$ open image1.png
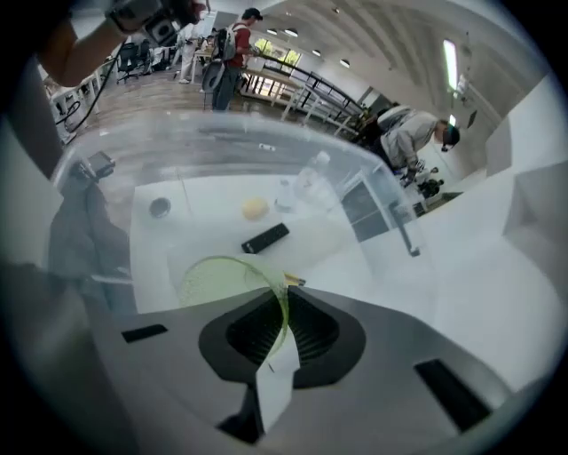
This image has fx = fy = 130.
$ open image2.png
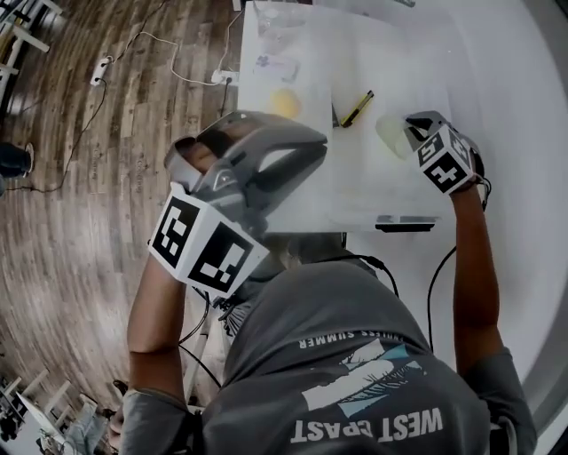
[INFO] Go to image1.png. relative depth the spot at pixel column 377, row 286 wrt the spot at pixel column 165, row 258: 213 mm
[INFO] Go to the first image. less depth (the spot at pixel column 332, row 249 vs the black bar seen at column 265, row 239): the black bar seen at column 265, row 239
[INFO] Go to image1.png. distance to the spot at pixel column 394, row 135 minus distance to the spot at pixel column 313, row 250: 499 mm
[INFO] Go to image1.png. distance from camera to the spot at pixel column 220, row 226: 363 mm
